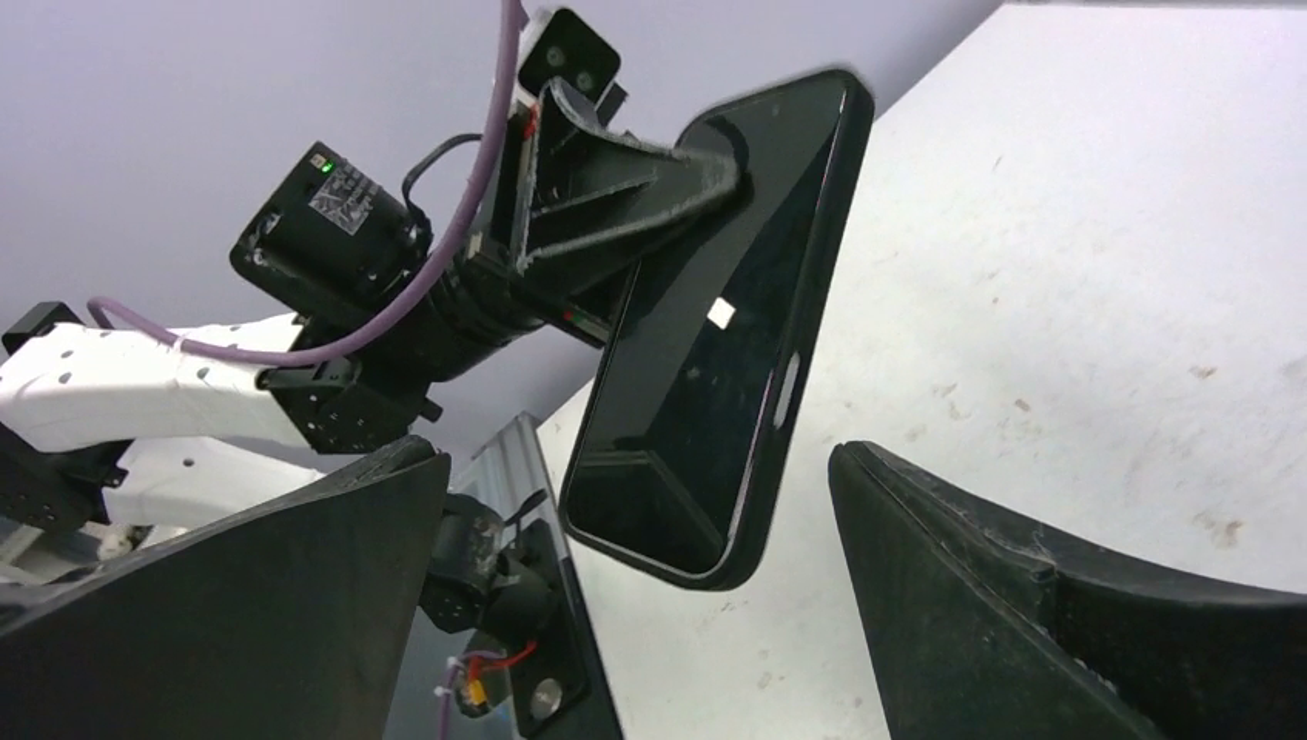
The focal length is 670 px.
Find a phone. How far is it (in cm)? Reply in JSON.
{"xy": [688, 427], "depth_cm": 18.1}
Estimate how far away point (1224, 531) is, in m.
0.320
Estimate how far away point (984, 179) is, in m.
0.575
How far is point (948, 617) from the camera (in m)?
0.095
